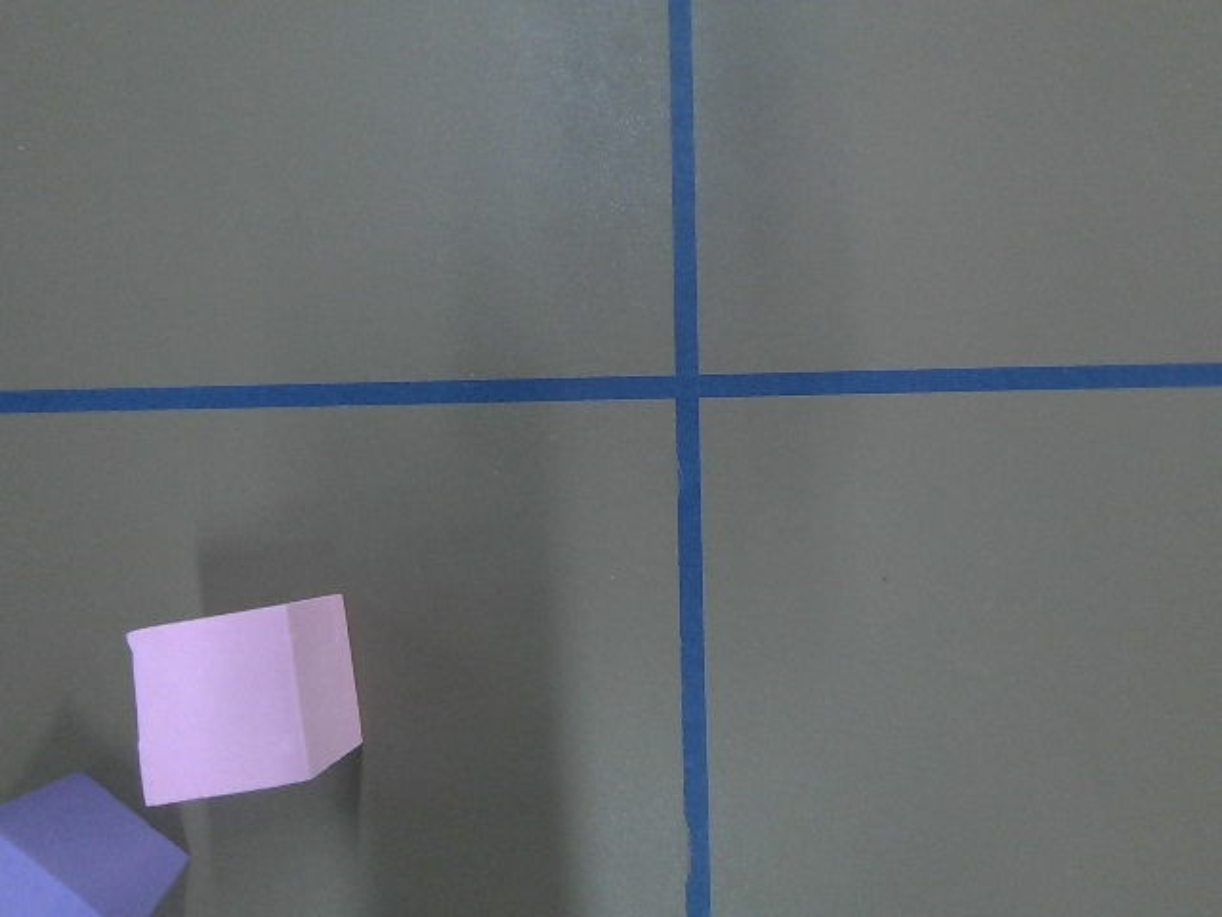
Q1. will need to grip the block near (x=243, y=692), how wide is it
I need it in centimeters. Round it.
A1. 8 centimeters

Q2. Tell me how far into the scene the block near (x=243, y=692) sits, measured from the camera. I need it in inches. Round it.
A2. 12 inches

